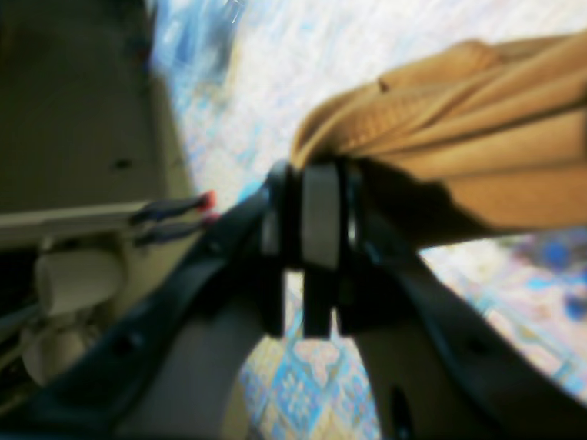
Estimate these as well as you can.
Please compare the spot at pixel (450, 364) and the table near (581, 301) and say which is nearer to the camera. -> spot at pixel (450, 364)
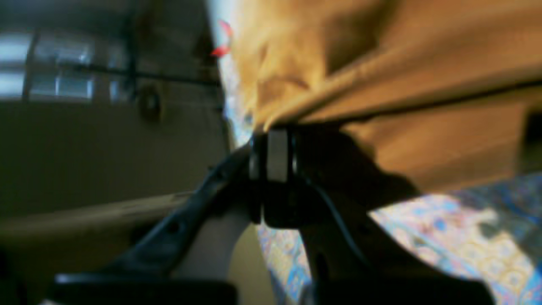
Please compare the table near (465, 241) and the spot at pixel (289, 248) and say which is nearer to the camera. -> table near (465, 241)
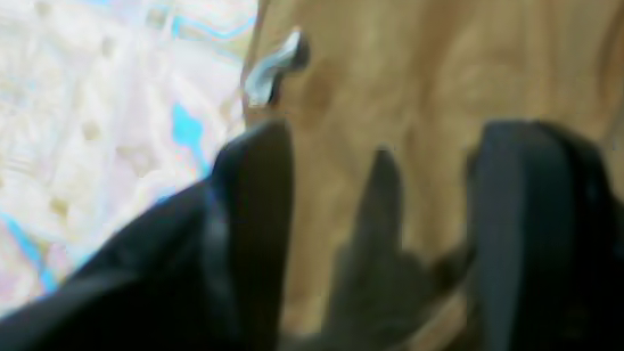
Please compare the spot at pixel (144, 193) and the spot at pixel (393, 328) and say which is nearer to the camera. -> spot at pixel (393, 328)
